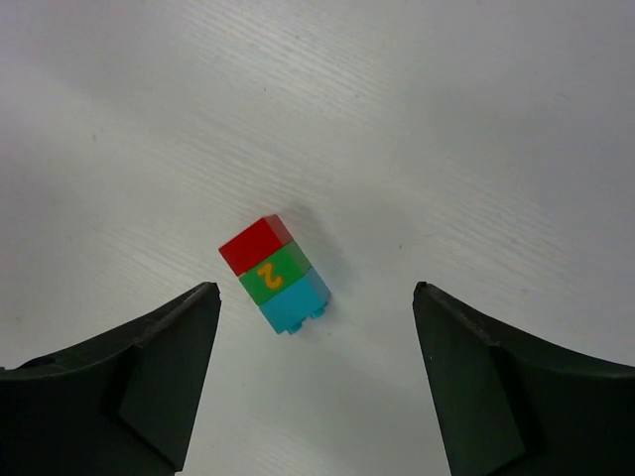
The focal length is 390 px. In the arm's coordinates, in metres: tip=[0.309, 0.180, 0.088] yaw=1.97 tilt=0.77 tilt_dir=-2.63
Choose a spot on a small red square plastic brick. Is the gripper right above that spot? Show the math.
Small red square plastic brick: at (268, 235)
Going straight down, the gripper lands at: (333, 258)
Gap right in the image ≈ -0.032 m
Gap up in the image ≈ 0.017 m
Image right, in the arm's axes = (cos(yaw), sin(yaw)) = (cos(1.97), sin(1.97)) = (-0.389, 0.921)
Image up, in the arm's axes = (-sin(yaw), cos(yaw)) = (-0.921, -0.389)
Move = gap right × image right + gap up × image up = -0.032 × (-0.389, 0.921) + 0.017 × (-0.921, -0.389) = (-0.003, -0.036) m
Goal = tip + move = (0.309, 0.180) + (-0.003, -0.036) = (0.306, 0.144) m
Distance to move = √((-0.003)² + (-0.036)²) = 0.036 m
Lined up (within 0.02 m)? 0.036 ≥ 0.02, so no
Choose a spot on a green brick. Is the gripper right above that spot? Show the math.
Green brick: at (288, 265)
Going straight down, the gripper lands at: (333, 258)
Gap right in the image ≈ -0.021 m
Gap up in the image ≈ 0.001 m
Image right, in the arm's axes = (cos(yaw), sin(yaw)) = (cos(1.97), sin(1.97)) = (-0.389, 0.921)
Image up, in the arm's axes = (-sin(yaw), cos(yaw)) = (-0.921, -0.389)
Move = gap right × image right + gap up × image up = -0.021 × (-0.389, 0.921) + 0.001 × (-0.921, -0.389) = (0.007, -0.020) m
Goal = tip + move = (0.309, 0.180) + (0.007, -0.020) = (0.316, 0.160) m
Distance to move = √(0.007² + (-0.020)²) = 0.021 m
Lined up (within 0.02 m)? 0.021 ≥ 0.02, so no
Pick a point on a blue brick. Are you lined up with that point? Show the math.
Blue brick: at (303, 299)
Going straight down, the gripper lands at: (333, 258)
Gap right in the image ≈ -0.014 m
Gap up in the image ≈ -0.017 m
Image right, in the arm's axes = (cos(yaw), sin(yaw)) = (cos(1.97), sin(1.97)) = (-0.389, 0.921)
Image up, in the arm's axes = (-sin(yaw), cos(yaw)) = (-0.921, -0.389)
Move = gap right × image right + gap up × image up = -0.014 × (-0.389, 0.921) + (-0.017) × (-0.921, -0.389) = (0.021, -0.006) m
Goal = tip + move = (0.309, 0.180) + (0.021, -0.006) = (0.330, 0.174) m
Distance to move = √(0.021² + (-0.006)²) = 0.022 m
Lined up (within 0.02 m)? 0.022 ≥ 0.02, so no
